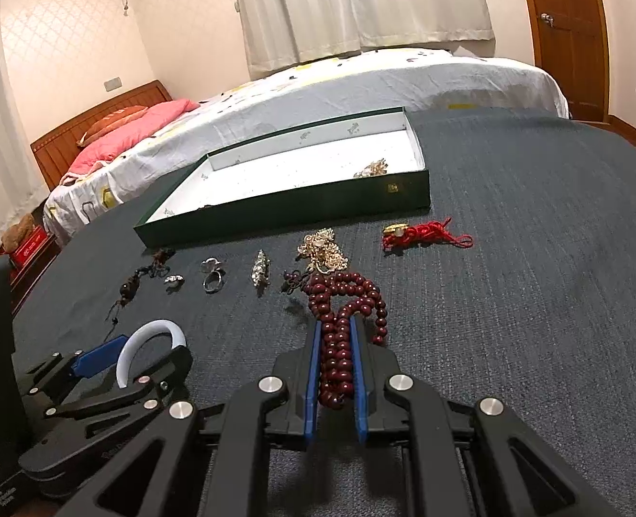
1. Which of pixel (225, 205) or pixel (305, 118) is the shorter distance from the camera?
Pixel (225, 205).
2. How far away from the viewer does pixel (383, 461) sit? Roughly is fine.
10 cm.
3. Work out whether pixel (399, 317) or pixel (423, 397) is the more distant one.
Pixel (399, 317).
